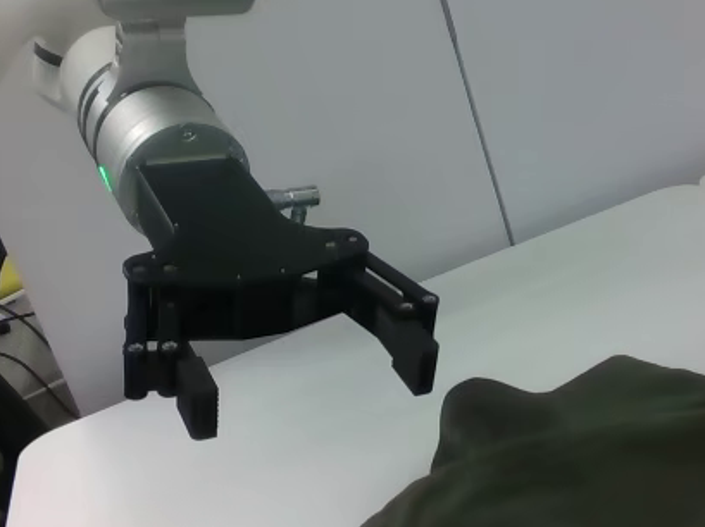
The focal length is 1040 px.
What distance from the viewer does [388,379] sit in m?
0.71

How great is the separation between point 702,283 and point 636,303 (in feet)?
0.15

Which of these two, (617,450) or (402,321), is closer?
(402,321)

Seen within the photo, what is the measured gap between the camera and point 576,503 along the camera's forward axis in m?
0.50

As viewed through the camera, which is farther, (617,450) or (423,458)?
(423,458)

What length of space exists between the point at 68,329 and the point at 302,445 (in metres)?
0.27

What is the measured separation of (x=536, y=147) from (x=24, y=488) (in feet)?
1.58

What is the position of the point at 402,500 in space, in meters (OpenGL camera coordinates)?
(0.026, -0.123, -0.549)

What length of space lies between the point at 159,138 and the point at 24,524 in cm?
36.6

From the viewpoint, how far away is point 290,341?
831 millimetres

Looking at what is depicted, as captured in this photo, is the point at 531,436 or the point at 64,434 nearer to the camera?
the point at 531,436

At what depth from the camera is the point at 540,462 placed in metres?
0.54

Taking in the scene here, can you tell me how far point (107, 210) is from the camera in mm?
804

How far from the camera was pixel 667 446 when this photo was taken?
0.51 metres

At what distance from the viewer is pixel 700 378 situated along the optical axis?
56.8cm

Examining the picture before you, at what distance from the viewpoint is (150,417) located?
2.570 ft

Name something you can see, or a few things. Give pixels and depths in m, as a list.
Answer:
- shirt (664, 508): 0.480 m

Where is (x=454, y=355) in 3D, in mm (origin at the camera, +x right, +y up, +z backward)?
(69, -63, -712)
